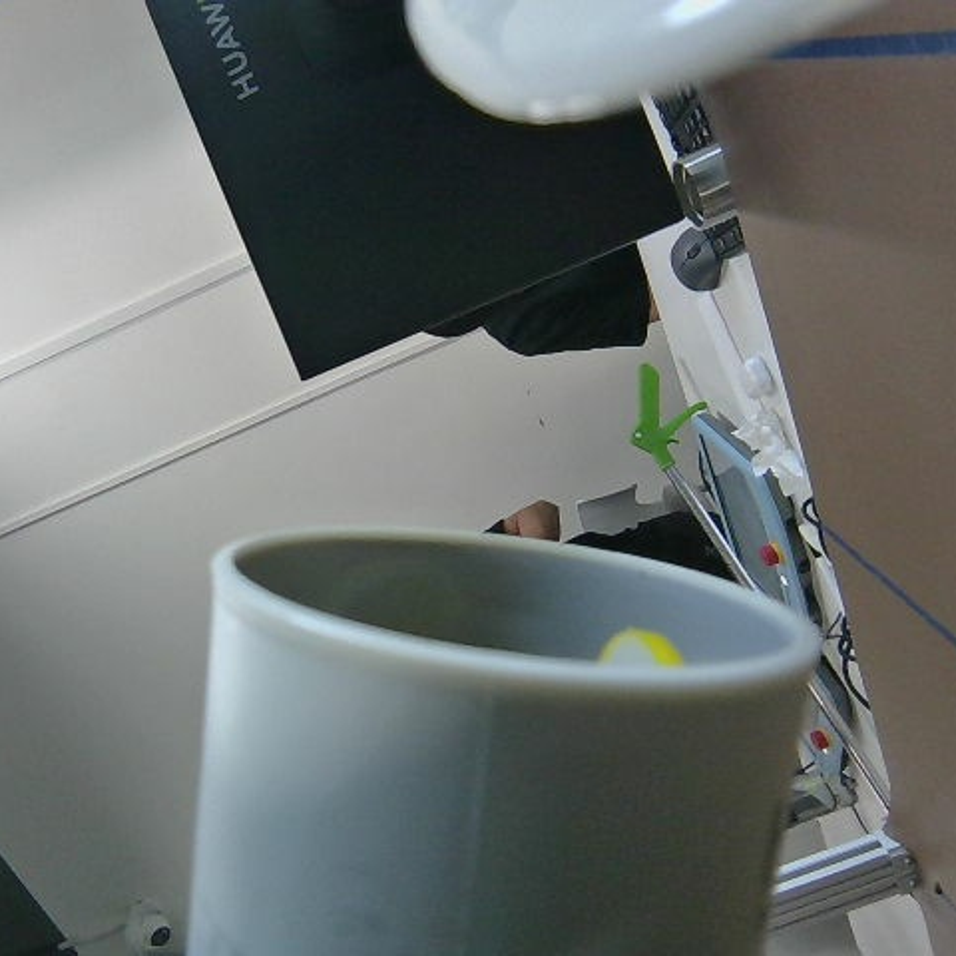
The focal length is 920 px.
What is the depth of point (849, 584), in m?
0.784
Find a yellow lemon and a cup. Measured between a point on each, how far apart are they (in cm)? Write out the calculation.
Yellow lemon: pixel (640, 648), depth: about 13.6 cm
Cup: pixel (484, 797), depth: about 10.2 cm
Offset across the image: about 2.9 cm
Depth offset = 13.6 - 10.2 = 3.4 cm
Straight-line distance = sqrt(offset across the image^2 + depth offset^2) = sqrt(2.9^2 + 3.4^2) = 4.5 cm
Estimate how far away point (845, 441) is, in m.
0.665
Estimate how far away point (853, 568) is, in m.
0.759
